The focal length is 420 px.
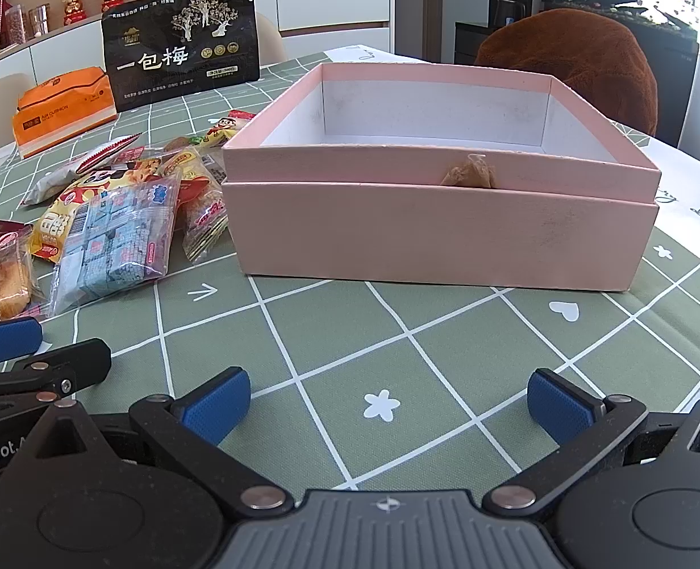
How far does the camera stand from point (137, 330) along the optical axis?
0.187 meters

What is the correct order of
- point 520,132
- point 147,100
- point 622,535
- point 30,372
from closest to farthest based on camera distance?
point 622,535
point 30,372
point 520,132
point 147,100

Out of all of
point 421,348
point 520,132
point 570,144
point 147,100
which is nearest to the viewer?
point 421,348

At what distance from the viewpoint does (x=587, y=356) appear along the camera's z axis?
160mm

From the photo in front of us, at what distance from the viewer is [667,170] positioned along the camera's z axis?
286 millimetres

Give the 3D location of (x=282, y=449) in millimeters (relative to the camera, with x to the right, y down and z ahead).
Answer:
(-24, 58, 140)

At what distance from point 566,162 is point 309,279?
0.131 m

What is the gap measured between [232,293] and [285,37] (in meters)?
1.352

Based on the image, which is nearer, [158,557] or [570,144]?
[158,557]

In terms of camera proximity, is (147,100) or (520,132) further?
(147,100)

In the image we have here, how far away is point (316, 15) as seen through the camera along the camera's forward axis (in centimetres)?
124.4

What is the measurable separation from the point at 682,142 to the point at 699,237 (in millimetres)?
1865

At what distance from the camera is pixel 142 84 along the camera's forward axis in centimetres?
52.8

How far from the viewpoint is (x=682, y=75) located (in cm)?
125.3

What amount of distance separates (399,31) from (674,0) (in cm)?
232.9

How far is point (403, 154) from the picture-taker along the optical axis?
164mm

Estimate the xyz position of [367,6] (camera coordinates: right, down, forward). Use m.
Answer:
(0.042, -0.992, 1.285)

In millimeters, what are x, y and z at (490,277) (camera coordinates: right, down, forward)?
(66, -3, 193)

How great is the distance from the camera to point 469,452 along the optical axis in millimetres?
134

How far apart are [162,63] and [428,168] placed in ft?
1.800

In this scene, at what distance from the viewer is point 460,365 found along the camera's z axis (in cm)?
16.4

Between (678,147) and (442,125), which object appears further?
(678,147)

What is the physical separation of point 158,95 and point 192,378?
543 mm
